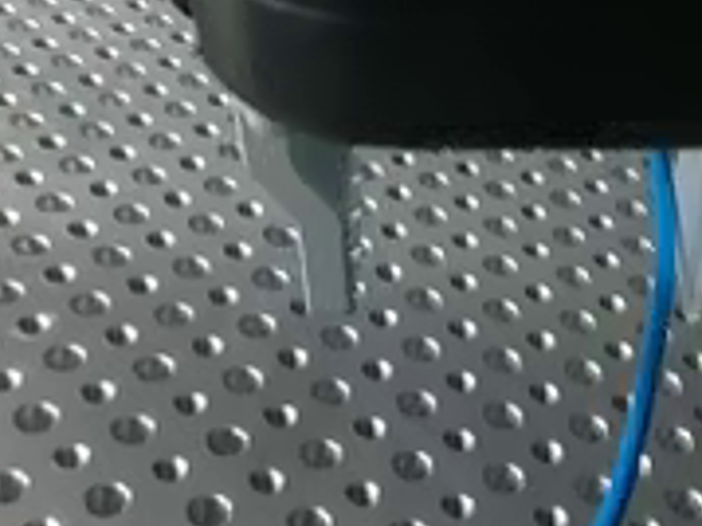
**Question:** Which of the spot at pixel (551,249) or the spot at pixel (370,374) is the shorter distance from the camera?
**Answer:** spot at pixel (370,374)

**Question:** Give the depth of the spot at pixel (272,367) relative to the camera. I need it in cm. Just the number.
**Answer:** 28.0

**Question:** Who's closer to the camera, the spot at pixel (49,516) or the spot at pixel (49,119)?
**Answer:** spot at pixel (49,516)

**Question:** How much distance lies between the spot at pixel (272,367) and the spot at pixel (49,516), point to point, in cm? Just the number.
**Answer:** 6.4

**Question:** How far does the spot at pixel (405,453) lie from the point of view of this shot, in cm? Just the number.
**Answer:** 26.2

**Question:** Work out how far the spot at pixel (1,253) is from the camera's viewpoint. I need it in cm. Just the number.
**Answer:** 30.4

